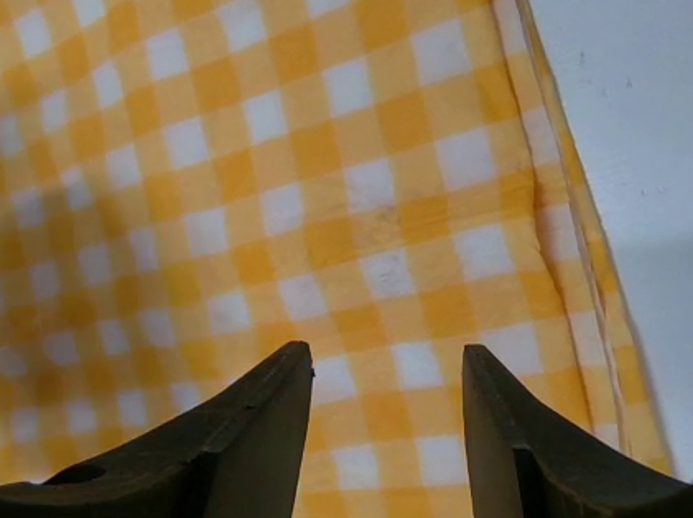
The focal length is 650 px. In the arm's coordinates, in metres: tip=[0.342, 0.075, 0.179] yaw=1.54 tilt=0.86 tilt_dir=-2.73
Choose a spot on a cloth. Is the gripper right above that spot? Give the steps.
Cloth: pixel (221, 124)
Where the gripper would land: (554, 281)
Offset right in the picture: about -0.183 m
Offset up in the picture: about 0.076 m
Picture right, in the arm's axes = (cos(yaw), sin(yaw)) = (cos(1.54), sin(1.54)) = (0.031, 1.000)
Picture up, in the arm's axes = (-sin(yaw), cos(yaw)) = (-1.000, 0.031)
Move = offset right * picture right + offset up * picture up = -0.183 * (0.031, 1.000) + 0.076 * (-1.000, 0.031) = (-0.082, -0.181) m
Target = tip + move = (0.342, 0.075) + (-0.082, -0.181) = (0.260, -0.106) m
Length of the move = sqrt((-0.082)^2 + (-0.181)^2) = 0.199 m
Lined up (within 0.02 m)? 0.199 >= 0.02, so no
